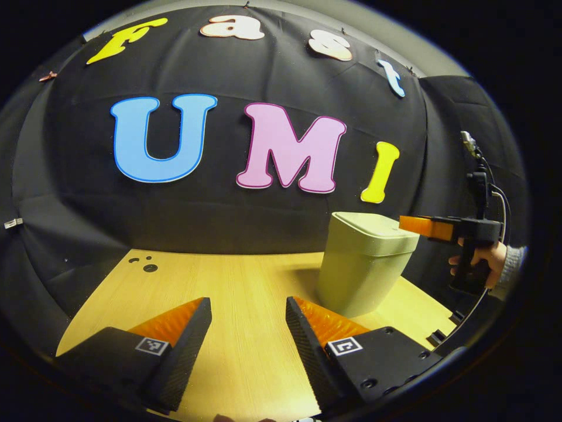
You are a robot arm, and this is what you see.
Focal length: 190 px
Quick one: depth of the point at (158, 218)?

50.1 centimetres

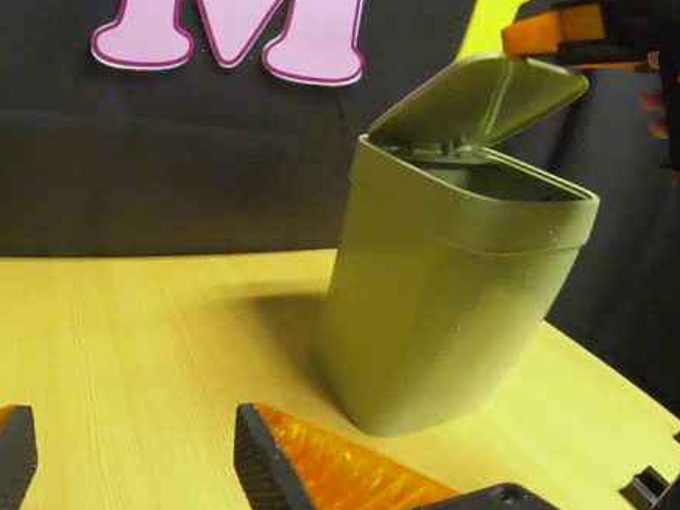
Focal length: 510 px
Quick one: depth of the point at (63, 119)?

44.9 centimetres

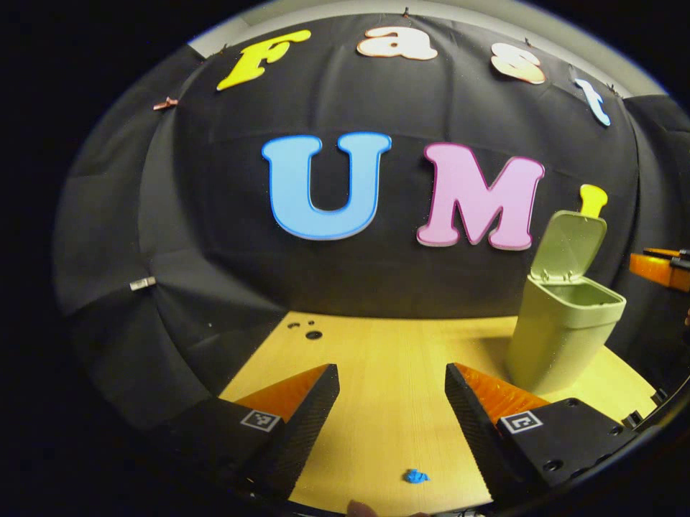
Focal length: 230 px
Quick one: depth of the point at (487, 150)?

42.9 centimetres

